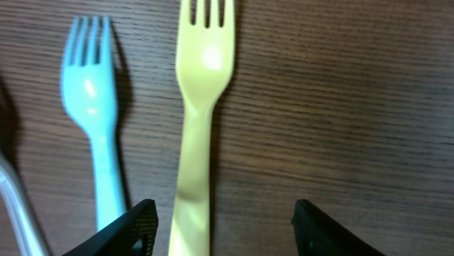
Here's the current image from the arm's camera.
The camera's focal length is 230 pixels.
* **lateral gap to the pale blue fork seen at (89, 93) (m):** left 0.062
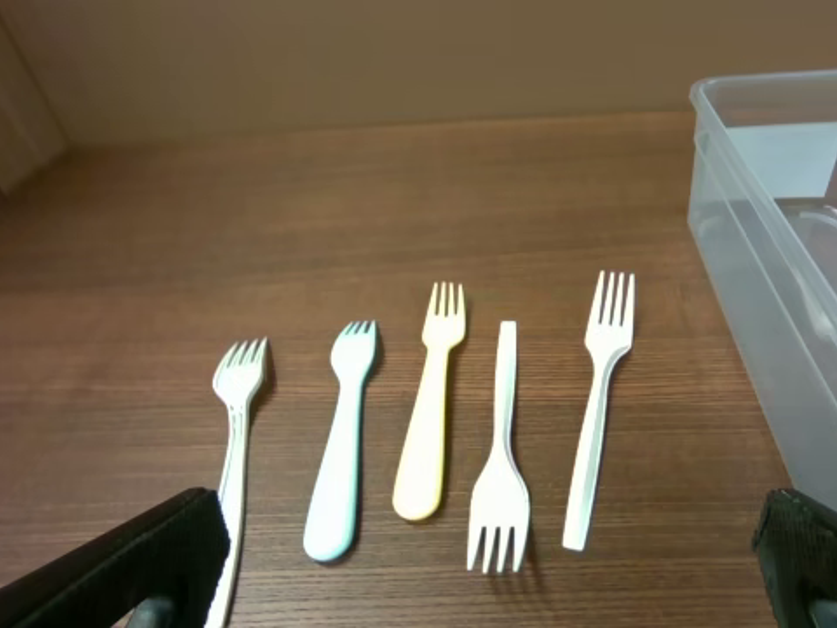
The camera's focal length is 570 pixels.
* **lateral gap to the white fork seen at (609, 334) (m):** right 0.068
